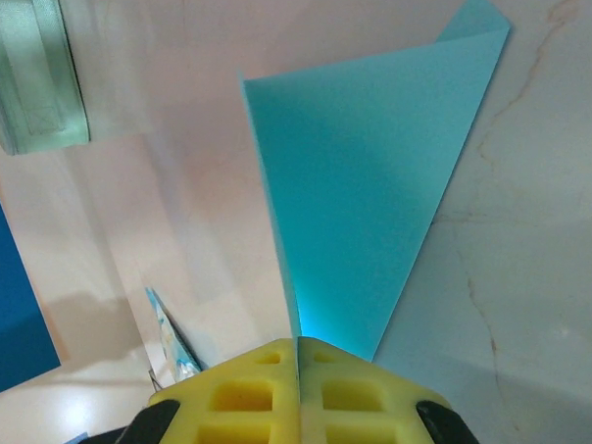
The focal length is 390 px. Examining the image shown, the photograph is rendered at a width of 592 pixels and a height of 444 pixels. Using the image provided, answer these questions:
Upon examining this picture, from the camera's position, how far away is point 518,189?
0.269ft

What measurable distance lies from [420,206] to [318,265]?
0.054m

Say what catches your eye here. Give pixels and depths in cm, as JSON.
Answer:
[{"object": "paper", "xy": [373, 211], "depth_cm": 11.5}]

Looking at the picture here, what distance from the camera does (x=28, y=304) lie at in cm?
62.1

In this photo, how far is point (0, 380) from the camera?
1.942ft

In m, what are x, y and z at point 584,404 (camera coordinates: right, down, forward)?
(0.064, 0.040, 0.085)

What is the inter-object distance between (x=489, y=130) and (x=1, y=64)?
48.1 cm

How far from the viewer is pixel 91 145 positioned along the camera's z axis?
1.650 ft

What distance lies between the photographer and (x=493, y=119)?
0.082 m

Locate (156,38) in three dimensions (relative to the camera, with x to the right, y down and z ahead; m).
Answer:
(-0.080, -0.105, 0.218)

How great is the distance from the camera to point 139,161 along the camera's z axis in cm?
32.8

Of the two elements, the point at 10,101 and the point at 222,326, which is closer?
the point at 222,326

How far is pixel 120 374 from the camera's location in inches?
27.08

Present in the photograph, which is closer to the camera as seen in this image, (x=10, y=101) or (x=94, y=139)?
(x=10, y=101)

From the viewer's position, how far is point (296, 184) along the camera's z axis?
142 mm

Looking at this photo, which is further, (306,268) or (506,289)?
(306,268)

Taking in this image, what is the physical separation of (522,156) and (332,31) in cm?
6.3

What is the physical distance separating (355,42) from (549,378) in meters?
0.097
